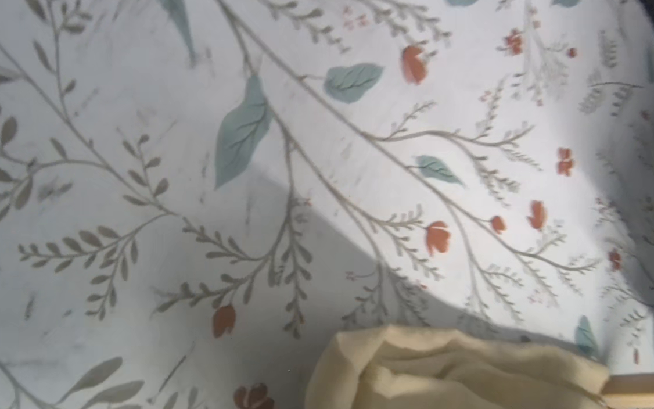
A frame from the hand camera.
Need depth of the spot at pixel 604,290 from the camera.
about 0.246 metres

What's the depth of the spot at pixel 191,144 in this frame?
about 0.132 metres

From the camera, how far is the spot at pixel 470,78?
about 0.200 metres

